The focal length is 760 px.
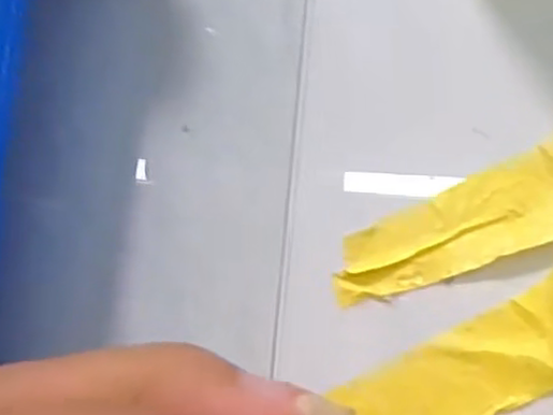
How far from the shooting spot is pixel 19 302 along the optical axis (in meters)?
0.147

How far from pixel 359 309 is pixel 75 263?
5.6 cm

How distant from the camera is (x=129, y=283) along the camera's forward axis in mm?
160

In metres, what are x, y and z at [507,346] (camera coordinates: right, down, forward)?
(0.046, 0.027, 0.142)

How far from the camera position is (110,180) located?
0.528 feet

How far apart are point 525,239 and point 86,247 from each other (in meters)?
0.087

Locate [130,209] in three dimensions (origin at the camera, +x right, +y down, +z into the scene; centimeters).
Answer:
(-2.9, 0.1, 16.3)

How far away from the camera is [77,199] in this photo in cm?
15.7

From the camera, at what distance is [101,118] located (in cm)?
16.0

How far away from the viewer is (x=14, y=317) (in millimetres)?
146

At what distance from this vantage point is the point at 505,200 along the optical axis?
14.9 centimetres

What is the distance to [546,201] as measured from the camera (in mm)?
145

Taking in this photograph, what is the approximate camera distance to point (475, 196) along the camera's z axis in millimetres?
151

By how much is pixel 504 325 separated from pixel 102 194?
0.085 m

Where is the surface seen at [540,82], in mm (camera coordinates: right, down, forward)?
(55, -25, 153)

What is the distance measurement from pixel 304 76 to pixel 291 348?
0.185ft
